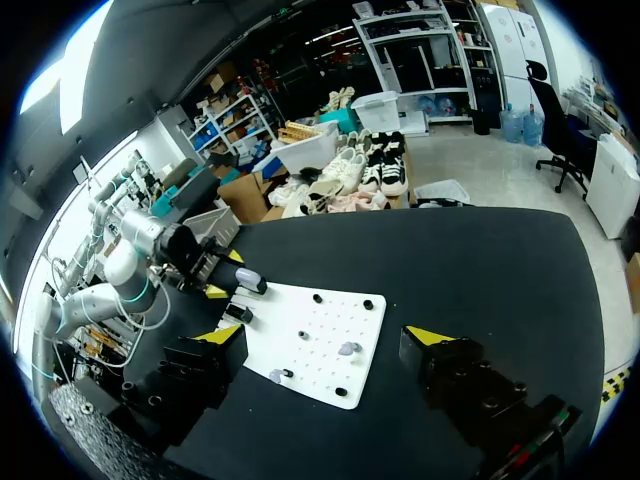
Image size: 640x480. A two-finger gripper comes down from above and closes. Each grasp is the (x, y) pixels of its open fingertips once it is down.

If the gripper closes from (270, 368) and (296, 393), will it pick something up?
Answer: Yes

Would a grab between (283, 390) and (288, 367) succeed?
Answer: No

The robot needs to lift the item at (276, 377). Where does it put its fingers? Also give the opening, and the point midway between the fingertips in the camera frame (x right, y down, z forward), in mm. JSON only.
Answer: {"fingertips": [[267, 374], [301, 381]], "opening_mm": 56, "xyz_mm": [-54, 170, 242]}

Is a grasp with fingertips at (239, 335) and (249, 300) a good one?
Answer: Yes

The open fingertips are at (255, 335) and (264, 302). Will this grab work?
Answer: No

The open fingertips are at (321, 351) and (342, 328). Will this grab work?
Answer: No

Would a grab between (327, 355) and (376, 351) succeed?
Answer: Yes

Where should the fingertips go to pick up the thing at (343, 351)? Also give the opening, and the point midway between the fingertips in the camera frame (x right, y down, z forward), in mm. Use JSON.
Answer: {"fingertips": [[340, 365], [362, 340]], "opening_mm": 41, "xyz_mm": [33, 125, 235]}

